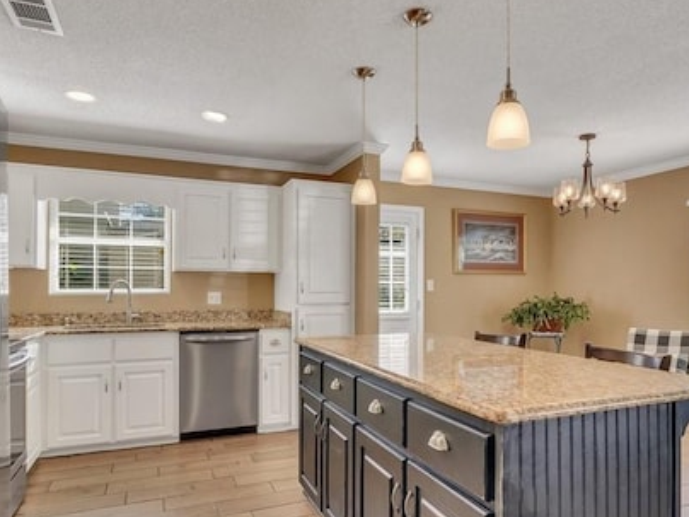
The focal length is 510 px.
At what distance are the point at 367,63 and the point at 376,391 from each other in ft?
6.01

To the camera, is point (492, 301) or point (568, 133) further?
point (492, 301)

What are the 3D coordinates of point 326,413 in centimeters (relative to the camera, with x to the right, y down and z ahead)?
(-8, 76, 245)

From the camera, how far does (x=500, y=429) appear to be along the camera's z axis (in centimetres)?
126

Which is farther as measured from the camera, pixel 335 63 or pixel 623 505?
pixel 335 63

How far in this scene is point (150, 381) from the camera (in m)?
3.99

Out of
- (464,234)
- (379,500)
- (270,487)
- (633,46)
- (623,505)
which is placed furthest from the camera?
(464,234)

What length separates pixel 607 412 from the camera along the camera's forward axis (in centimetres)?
138

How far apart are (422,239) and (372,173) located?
1466mm

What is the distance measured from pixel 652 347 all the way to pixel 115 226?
4.79m

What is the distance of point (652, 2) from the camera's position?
2180 mm

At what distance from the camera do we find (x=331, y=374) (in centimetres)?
243

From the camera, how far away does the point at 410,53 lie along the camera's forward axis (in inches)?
107

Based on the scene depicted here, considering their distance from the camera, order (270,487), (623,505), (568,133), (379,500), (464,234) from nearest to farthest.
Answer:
1. (623,505)
2. (379,500)
3. (270,487)
4. (568,133)
5. (464,234)

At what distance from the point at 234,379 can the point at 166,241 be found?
4.70 feet

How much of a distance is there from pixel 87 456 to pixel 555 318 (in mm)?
4530

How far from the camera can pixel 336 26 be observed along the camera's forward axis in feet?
8.11

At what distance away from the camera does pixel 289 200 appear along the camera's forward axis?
4579 mm

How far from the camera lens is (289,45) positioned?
8.82 feet

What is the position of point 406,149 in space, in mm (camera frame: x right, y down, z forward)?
(572, -971, 4601)

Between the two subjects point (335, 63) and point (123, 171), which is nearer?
point (335, 63)

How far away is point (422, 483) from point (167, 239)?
373 cm

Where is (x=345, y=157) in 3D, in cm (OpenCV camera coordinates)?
(2, -91, 474)
